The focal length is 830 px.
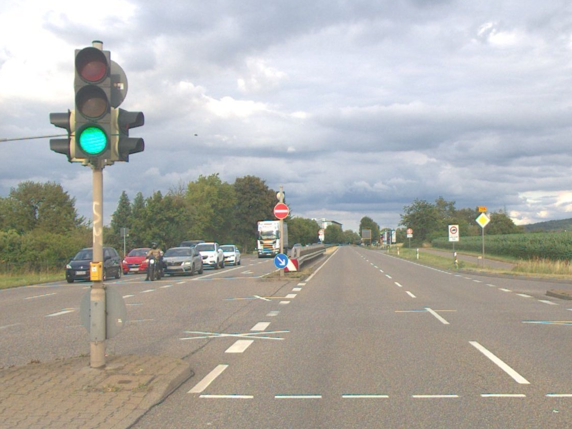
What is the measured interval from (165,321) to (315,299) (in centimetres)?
666

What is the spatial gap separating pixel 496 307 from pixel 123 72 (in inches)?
502

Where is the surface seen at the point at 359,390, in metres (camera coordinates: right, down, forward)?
(0.76, 1.75, 8.61)

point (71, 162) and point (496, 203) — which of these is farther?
point (496, 203)

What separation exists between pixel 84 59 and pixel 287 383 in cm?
398

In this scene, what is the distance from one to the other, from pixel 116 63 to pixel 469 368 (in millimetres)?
5427

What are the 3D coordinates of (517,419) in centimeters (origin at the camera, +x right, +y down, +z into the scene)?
(202, 170, 707)

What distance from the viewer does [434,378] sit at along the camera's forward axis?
30.6 ft

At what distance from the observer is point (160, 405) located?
7.86m

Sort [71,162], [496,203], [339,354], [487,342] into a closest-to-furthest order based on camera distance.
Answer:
[71,162] < [339,354] < [487,342] < [496,203]

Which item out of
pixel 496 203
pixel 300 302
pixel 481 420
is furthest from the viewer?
pixel 496 203

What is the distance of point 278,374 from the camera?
977 centimetres

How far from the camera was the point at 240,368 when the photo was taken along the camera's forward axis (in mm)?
10238

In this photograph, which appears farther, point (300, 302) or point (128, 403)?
point (300, 302)

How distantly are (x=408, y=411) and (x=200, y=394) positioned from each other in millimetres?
2184

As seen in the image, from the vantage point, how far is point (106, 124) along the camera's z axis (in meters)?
9.08

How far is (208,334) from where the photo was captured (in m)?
14.1

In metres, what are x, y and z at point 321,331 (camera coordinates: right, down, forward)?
(0.63, 1.97, 14.61)

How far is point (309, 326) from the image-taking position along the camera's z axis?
607 inches

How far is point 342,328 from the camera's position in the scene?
49.5 ft

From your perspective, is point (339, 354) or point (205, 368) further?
point (339, 354)

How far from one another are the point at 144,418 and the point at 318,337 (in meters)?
6.51

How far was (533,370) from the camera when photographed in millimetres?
9835
